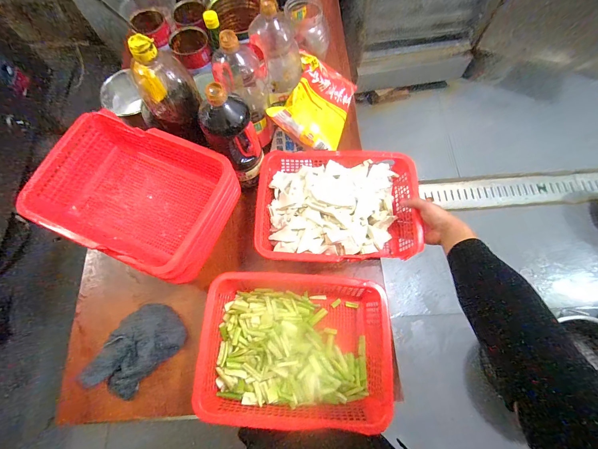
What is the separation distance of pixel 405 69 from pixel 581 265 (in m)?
1.509

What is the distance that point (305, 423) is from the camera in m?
0.489

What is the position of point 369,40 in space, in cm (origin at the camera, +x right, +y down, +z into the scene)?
(38.3, -99.2, 152.1)

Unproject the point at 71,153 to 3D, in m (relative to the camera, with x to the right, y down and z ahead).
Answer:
(-0.485, -0.150, 0.599)

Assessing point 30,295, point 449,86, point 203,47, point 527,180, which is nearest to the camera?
point 203,47

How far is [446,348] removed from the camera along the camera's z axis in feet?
4.414

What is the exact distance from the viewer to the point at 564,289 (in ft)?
4.942

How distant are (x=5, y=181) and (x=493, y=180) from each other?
2.458 metres

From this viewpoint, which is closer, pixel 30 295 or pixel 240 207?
pixel 240 207

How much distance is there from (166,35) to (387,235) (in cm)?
85.1

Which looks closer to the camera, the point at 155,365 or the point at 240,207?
the point at 155,365

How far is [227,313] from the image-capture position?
0.592 metres

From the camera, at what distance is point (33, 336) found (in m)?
1.338

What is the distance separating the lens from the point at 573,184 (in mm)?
1711

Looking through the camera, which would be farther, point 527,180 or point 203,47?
point 527,180

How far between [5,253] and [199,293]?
1.184 meters

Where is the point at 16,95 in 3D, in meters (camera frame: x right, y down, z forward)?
(-1.330, -0.608, 1.327)

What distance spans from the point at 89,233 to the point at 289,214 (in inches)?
16.61

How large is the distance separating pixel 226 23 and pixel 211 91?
0.434 metres

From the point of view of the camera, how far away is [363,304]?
0.622 meters

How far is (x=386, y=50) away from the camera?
164.4cm

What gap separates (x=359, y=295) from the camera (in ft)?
2.044

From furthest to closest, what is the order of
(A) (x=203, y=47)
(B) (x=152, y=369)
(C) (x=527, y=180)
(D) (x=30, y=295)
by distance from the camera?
(C) (x=527, y=180)
(D) (x=30, y=295)
(A) (x=203, y=47)
(B) (x=152, y=369)
